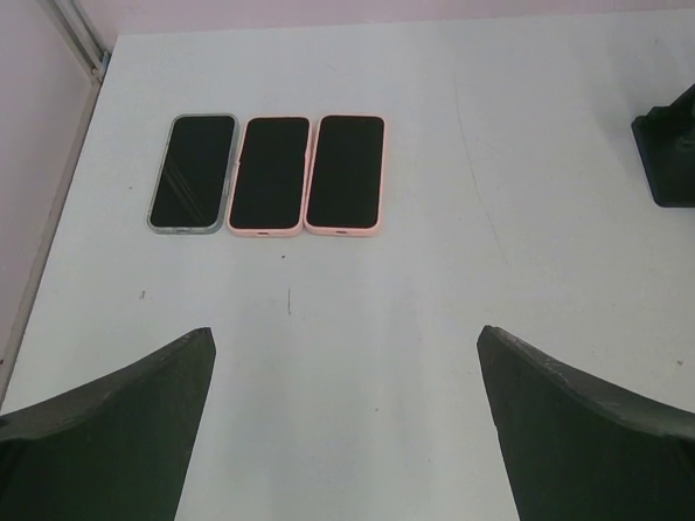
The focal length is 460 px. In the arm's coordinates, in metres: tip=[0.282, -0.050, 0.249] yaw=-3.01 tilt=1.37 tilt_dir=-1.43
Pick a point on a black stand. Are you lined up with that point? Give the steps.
Black stand: at (679, 148)
Where the gripper would land if lowered vertically: (360, 447)
Error right in the image ≈ 0.292 m
Error up in the image ≈ 0.241 m
Image right, in the arm's axes = (cos(yaw), sin(yaw)) = (cos(-3.01), sin(-3.01)) = (-0.991, -0.131)
Image up, in the arm's axes = (-sin(yaw), cos(yaw)) = (0.131, -0.991)
Move = error right × image right + error up × image up = 0.292 × (-0.991, -0.131) + 0.241 × (0.131, -0.991) = (-0.258, -0.277) m
Goal = tip + move = (0.282, -0.050) + (-0.258, -0.277) = (0.024, -0.327) m
Length of the move = √((-0.258)² + (-0.277)²) = 0.379 m
Lined up (within 0.02 m)? 0.379 ≥ 0.02, so no
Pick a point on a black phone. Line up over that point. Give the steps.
Black phone: at (188, 195)
Where the gripper would land if lowered vertically: (360, 447)
Error right in the image ≈ -0.170 m
Error up in the image ≈ 0.242 m
Image right, in the arm's axes = (cos(yaw), sin(yaw)) = (cos(-3.01), sin(-3.01)) = (-0.991, -0.131)
Image up, in the arm's axes = (-sin(yaw), cos(yaw)) = (0.131, -0.991)
Move = error right × image right + error up × image up = -0.170 × (-0.991, -0.131) + 0.242 × (0.131, -0.991) = (0.200, -0.218) m
Goal = tip + move = (0.282, -0.050) + (0.200, -0.218) = (0.482, -0.268) m
Length of the move = √(0.200² + (-0.218)²) = 0.296 m
Already lined up (within 0.02 m)? 0.296 ≥ 0.02, so no
